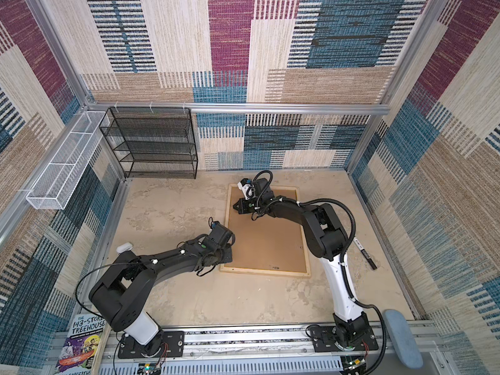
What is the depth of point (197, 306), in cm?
82.8
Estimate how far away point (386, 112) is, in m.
0.953
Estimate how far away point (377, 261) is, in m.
0.922
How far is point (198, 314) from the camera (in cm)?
80.8
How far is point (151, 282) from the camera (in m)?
0.458
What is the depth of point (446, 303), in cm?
73.4
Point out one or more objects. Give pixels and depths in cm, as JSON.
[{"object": "grey blue padded object", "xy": [397, 326], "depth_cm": 75.6}, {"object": "white wire mesh basket", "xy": [82, 141], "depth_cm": 87.3}, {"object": "black wire mesh shelf", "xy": [147, 142], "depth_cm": 112.4}]
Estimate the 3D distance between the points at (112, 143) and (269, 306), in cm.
97.8
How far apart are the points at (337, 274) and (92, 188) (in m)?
0.970
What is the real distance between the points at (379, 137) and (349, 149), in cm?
16.7
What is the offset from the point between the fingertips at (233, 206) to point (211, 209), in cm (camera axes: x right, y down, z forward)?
-10.2, 1.3, 2.4
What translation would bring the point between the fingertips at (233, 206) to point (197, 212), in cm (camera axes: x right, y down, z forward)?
-16.2, 2.6, 0.9
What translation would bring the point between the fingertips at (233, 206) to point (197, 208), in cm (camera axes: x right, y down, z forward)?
-16.5, 1.0, 2.3
